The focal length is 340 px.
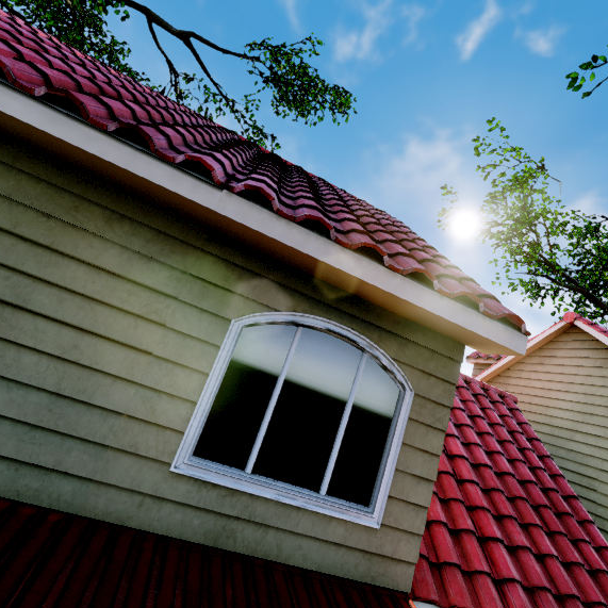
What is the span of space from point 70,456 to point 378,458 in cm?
265

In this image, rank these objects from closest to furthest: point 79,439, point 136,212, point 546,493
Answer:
point 79,439 < point 136,212 < point 546,493

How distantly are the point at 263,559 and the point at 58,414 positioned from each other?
2044mm

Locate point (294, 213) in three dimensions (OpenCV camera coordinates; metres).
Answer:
(-0.08, -0.81, 2.98)

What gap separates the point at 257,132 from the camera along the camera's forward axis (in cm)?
1541

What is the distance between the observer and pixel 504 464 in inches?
256

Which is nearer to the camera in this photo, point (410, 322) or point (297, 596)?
point (297, 596)

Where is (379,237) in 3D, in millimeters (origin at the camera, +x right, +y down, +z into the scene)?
(895, -792, 4001)

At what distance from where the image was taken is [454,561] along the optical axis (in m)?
4.43

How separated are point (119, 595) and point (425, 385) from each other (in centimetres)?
296

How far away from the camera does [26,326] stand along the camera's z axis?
2620mm

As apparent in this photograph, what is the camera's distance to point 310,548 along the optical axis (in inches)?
122

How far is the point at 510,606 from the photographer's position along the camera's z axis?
4.44m

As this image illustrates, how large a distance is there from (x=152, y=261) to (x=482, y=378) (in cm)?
1232

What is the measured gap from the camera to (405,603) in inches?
126

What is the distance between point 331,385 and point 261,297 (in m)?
1.11

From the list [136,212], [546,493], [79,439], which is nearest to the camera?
[79,439]

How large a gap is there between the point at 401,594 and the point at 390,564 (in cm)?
27

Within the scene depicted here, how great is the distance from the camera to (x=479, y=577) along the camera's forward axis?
4.48 meters

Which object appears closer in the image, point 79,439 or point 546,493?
point 79,439

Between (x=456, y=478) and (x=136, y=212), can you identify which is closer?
(x=136, y=212)

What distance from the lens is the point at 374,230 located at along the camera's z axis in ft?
14.0

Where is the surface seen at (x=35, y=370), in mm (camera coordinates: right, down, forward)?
(-2038, 493, 2610)
